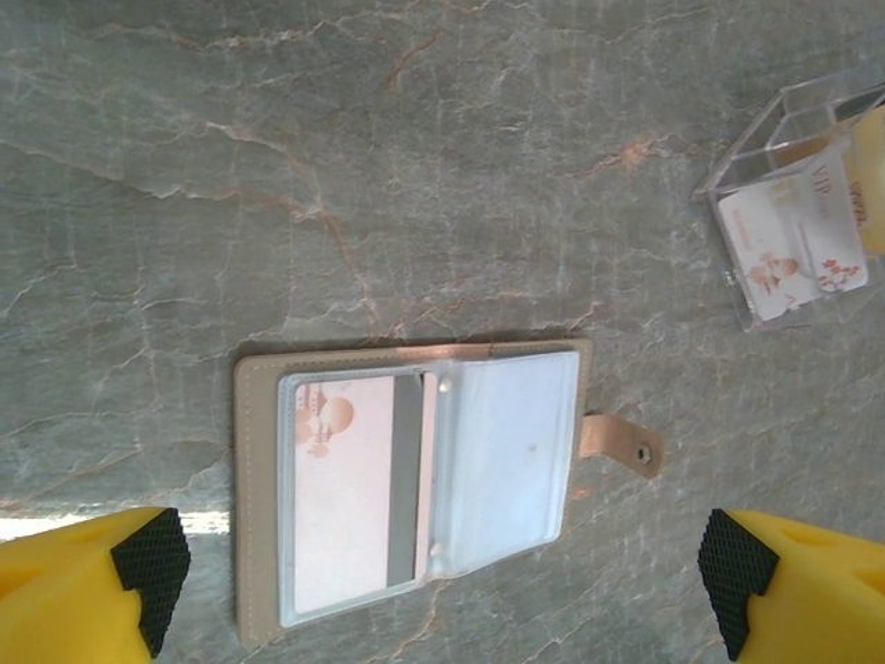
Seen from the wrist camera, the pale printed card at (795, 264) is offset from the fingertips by 0.190 meters to the right.
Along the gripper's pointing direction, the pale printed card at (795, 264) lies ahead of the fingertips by 0.212 meters.
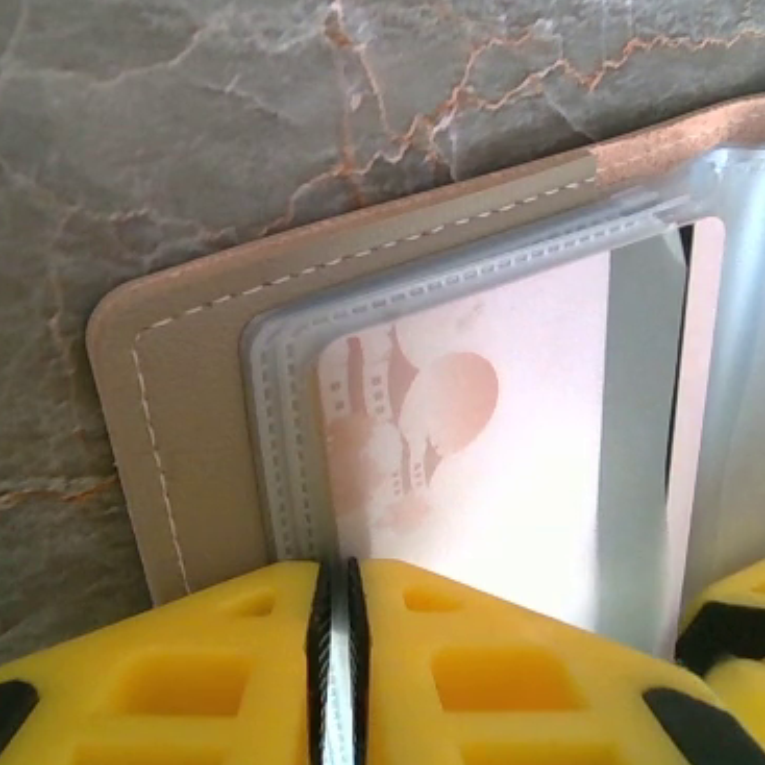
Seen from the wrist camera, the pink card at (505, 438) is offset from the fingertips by 0.020 meters to the right.
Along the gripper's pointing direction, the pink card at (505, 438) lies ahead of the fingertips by 0.011 meters.
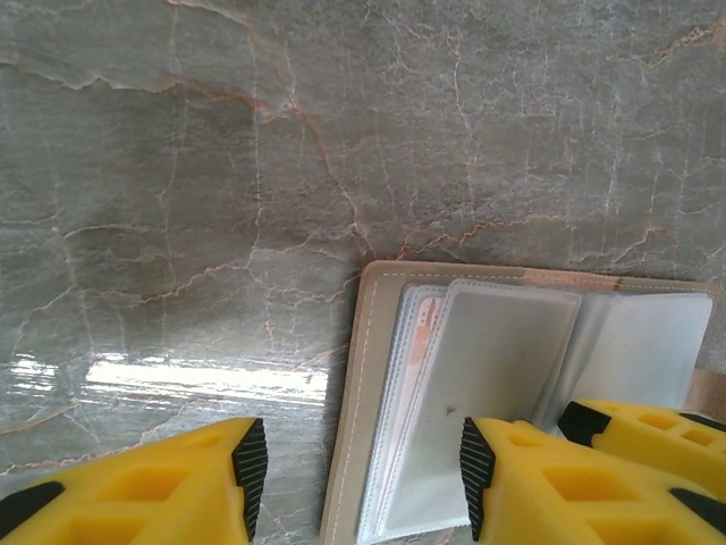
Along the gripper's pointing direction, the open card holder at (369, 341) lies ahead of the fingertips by 0.045 meters.
